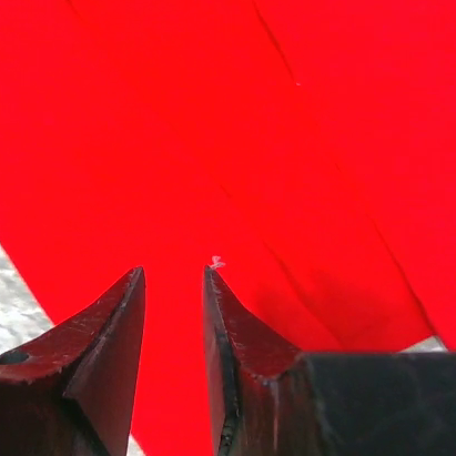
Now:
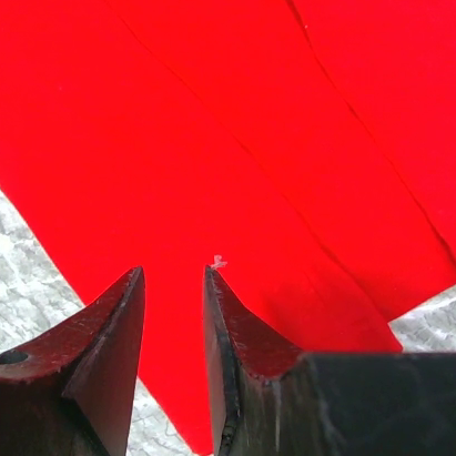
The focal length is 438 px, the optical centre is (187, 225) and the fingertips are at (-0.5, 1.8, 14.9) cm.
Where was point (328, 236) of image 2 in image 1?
[307, 286]
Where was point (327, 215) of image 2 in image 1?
[307, 266]
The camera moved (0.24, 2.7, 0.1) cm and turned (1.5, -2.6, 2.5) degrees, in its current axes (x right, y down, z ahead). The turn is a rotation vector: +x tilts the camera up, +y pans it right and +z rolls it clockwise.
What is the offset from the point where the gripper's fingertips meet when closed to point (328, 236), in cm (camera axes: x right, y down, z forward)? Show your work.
Match in image 1: (307, 286)
Lens distortion: small
Without the rotation = (307, 286) rotated by (-1.5, 2.6, -2.5) degrees = (332, 293)
Parallax in y = 293 − 236 = 57 px
Pixels from centre = 293 − 225 = 68 px
Depth = (focal length × move down − pixels from centre × move ahead) ÷ parallax = (438 × 2.7 − 68 × 0.1) ÷ 57 = (1182.6 − 6.8) ÷ 57 = 1175.8 ÷ 57 = 20.6 cm
Right of the camera = (x − centre x) × depth ÷ focal length = (328 − 187) × 20.6 ÷ 438 = 6.6 cm
Down from the camera = (y − centre y) × depth ÷ focal length = (236 − 225) × 20.6 ÷ 438 = 0.5 cm
From the fingertips = (right, down, depth) − fingertips = (6.6, 0.5, 20.6) − (-0.5, 1.8, 14.9) = (7.1, -1.3, 5.7) cm
If I closed now, would that point be between the fingertips? no
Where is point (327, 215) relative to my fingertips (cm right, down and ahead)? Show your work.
Match in image 1: (307, 266)
Lens distortion: small
Without the rotation = (307, 266) rotated by (-1.5, 2.6, -2.5) degrees = (331, 272)
Parallax in y = 272 − 215 = 57 px
Pixels from centre = 272 − 225 = 47 px
Depth = (focal length × move down − pixels from centre × move ahead) ÷ parallax = (438 × 2.7 − 47 × 0.1) ÷ 57 = (1182.6 − 4.7) ÷ 57 = 1177.9 ÷ 57 = 20.7 cm
Right of the camera = (x − centre x) × depth ÷ focal length = (327 − 187) × 20.7 ÷ 438 = 6.6 cm
Down from the camera = (y − centre y) × depth ÷ focal length = (215 − 225) × 20.7 ÷ 438 = -0.5 cm
From the fingertips = (right, down, depth) − fingertips = (6.6, -0.5, 20.7) − (-0.5, 1.8, 14.9) = (7.1, -2.3, 5.8) cm
If I closed now, would that point be between the fingertips? no
